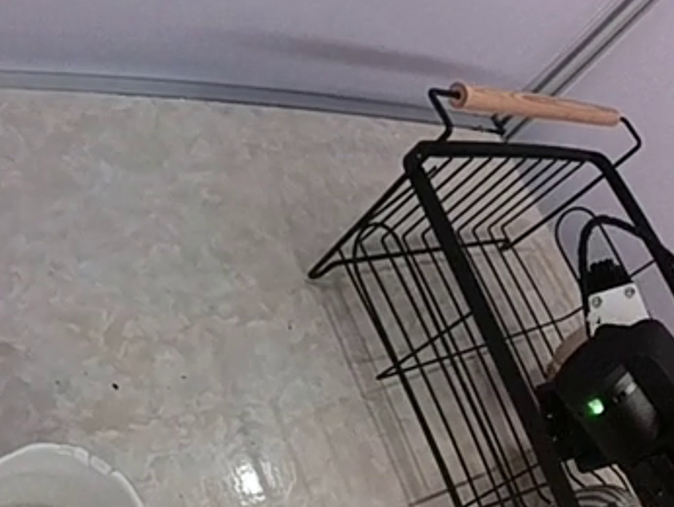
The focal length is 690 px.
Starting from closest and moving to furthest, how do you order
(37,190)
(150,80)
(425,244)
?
(37,190) → (150,80) → (425,244)

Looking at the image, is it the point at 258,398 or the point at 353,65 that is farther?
the point at 353,65

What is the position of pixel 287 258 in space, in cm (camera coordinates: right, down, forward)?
(-4.0, 0.4, 55.5)

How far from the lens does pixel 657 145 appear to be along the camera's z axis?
30.57 inches

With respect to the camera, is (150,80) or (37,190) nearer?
(37,190)

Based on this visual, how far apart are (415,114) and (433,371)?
0.34 meters

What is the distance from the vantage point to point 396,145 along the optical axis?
727 millimetres

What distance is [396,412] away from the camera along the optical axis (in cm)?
53.3

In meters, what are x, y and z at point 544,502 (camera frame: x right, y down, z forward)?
(0.188, 0.219, 0.571)

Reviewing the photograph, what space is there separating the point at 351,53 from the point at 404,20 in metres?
0.06

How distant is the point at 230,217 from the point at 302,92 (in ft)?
0.69

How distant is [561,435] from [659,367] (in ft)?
0.26

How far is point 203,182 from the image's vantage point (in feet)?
1.80

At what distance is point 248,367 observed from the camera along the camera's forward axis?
18.86 inches

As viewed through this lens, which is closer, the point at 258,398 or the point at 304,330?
the point at 258,398

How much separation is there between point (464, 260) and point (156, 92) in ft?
1.04

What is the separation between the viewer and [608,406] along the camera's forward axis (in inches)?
13.78

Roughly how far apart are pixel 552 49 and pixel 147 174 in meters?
0.55

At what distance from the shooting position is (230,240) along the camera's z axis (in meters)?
0.53

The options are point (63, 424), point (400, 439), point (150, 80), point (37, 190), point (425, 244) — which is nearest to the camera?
point (63, 424)

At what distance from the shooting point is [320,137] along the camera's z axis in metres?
0.66

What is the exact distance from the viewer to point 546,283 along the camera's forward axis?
752 millimetres

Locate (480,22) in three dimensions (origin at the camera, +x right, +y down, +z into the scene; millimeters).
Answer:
(159, -250, 713)
